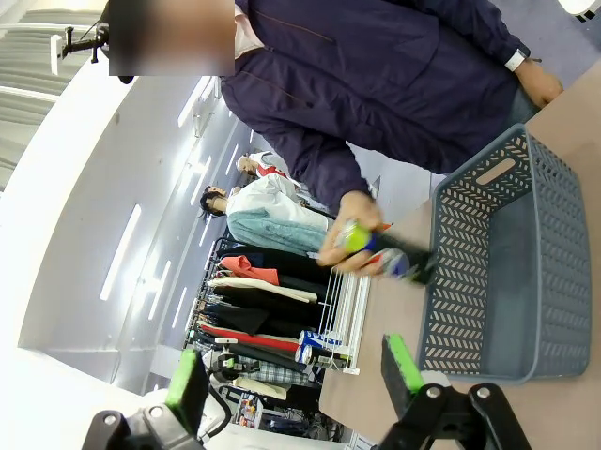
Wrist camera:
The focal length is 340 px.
**Give the depth of the spot at pixel (413, 89) relative to the camera.**
588 mm.

**For this image, determine the depth of the spot at pixel (246, 67).**
653 mm.

**please estimate depth for the spot at pixel (481, 34)**
500 mm.

**Under 49 mm from the camera, the spot at pixel (394, 386)? Return a boolean.**
False

